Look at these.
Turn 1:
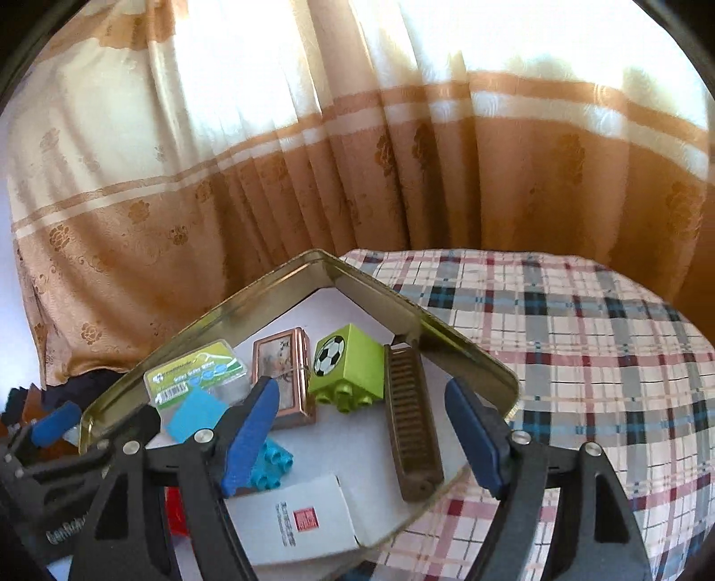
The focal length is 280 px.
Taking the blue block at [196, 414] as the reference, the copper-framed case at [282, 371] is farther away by 2.6 inches.
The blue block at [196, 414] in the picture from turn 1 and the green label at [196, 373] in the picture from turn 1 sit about 2.5 inches from each other.
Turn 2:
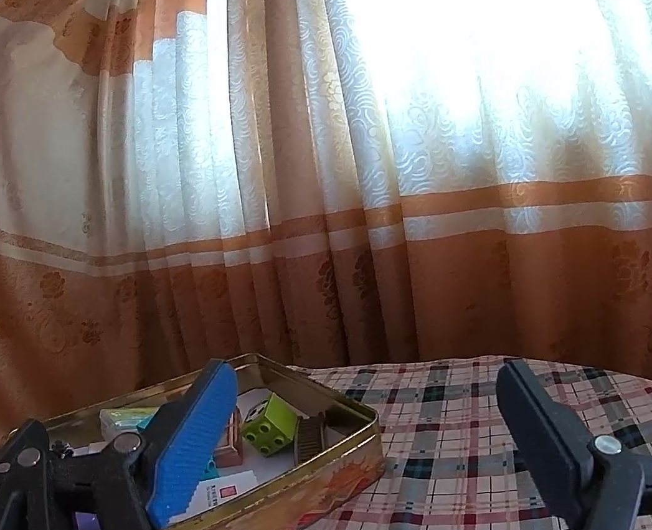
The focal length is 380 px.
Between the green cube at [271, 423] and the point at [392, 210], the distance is 15.7 inches.
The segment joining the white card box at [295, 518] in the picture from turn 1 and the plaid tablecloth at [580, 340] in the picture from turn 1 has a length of 8.7 inches.
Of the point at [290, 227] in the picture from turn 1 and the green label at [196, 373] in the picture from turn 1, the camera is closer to the green label at [196, 373] in the picture from turn 1.
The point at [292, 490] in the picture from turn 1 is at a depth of 4.4 inches.
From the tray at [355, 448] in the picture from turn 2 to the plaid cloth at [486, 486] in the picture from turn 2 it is 3.8 inches.
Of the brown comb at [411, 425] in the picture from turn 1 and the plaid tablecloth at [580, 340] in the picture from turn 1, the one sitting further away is the plaid tablecloth.
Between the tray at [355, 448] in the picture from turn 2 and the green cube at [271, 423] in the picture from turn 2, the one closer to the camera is the tray.
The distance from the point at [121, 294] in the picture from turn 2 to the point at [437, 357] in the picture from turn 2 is 41.3 inches.
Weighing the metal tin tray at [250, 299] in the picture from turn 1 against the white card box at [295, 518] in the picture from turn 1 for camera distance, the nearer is the white card box.
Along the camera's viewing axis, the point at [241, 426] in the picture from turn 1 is 3.1 inches out.
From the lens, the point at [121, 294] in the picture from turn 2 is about 45.5 inches away.
